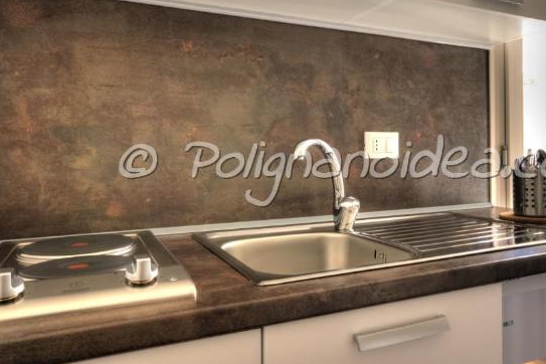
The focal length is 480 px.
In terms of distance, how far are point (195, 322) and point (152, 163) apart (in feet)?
2.27

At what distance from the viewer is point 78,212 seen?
1286 millimetres

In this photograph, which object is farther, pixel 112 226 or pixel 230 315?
pixel 112 226

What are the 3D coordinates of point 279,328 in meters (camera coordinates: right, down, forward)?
(0.01, 0.23, 0.79)

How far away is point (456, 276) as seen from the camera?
3.01ft

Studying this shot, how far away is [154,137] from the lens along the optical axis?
1.33 meters

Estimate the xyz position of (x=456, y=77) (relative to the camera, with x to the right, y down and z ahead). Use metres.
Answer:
(0.70, -0.40, 1.71)

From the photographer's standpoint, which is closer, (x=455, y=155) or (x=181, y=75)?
(x=181, y=75)

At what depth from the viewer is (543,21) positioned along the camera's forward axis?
1304mm

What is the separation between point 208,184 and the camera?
1397 millimetres

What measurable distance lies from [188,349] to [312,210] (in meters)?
0.85

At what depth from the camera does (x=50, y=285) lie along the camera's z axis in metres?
0.80

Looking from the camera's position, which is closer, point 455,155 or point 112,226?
point 112,226

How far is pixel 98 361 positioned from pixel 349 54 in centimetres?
117

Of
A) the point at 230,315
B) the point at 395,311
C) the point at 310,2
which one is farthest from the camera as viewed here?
the point at 310,2

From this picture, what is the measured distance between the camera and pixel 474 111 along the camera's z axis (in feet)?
5.73

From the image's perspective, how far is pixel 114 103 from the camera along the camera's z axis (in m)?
1.29

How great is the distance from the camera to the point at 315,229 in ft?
4.64

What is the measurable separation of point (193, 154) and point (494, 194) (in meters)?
1.20

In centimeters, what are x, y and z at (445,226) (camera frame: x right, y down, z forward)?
(53, 14, 141)

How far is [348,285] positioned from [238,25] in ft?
2.87

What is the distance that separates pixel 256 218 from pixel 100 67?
1.95 feet

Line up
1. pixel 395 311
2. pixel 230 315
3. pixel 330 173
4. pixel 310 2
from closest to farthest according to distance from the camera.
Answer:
pixel 230 315 < pixel 395 311 < pixel 310 2 < pixel 330 173
